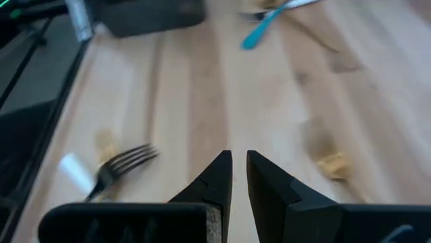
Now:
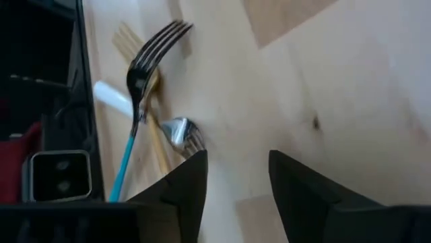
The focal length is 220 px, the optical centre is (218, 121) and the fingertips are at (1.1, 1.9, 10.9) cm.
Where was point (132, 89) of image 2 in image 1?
[99, 179]
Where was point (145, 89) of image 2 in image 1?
[110, 185]
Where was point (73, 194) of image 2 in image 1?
out of view
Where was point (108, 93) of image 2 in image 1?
[73, 166]
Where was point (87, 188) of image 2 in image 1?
out of view
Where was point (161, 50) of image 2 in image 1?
[129, 167]
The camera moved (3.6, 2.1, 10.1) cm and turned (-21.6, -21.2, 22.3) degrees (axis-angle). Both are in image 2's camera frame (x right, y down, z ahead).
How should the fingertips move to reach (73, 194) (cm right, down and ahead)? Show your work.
Match in image 1: out of view, so can't triangulate
Depth ≈ 18.4 cm
Right of the camera ≈ -12.4 cm
Down from the camera ≈ 6.2 cm
From the fingertips = (right, down, depth) - fingertips = (-12.4, 6.2, 18.4) - (1.1, 1.9, 10.9) = (-13.5, 4.3, 7.5) cm
Is that point where the fingertips would close? no
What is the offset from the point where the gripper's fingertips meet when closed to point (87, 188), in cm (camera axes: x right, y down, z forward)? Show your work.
Match in image 1: out of view, so can't triangulate
Depth ≈ 19.3 cm
Right of the camera = (x - centre x) × depth / focal length = (87 - 218) × 19.3 / 220 = -11.5 cm
Down from the camera = (y - centre y) × depth / focal length = (188 - 121) × 19.3 / 220 = 5.9 cm
From the fingertips = (right, down, depth) - fingertips = (-11.5, 5.9, 19.3) - (1.1, 1.9, 10.9) = (-12.6, 4.0, 8.4) cm
Is that point where the fingertips would close? no
